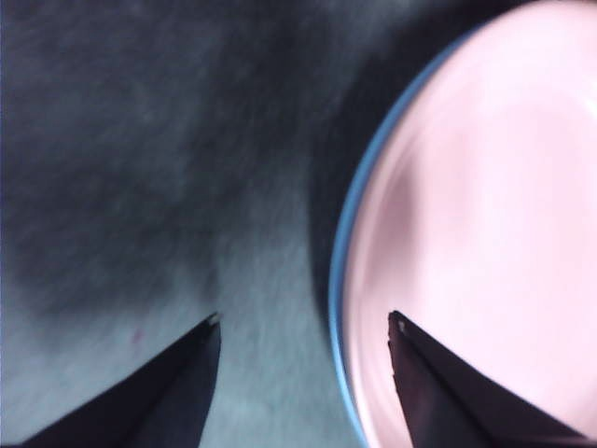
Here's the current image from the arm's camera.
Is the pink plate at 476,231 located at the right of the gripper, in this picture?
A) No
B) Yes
B
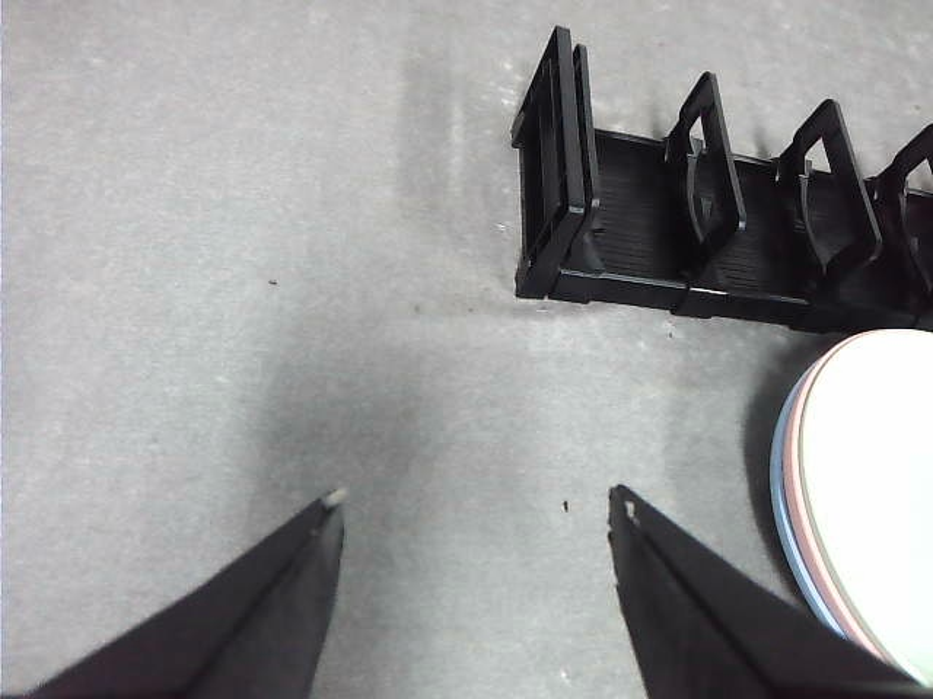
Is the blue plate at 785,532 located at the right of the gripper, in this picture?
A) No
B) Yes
B
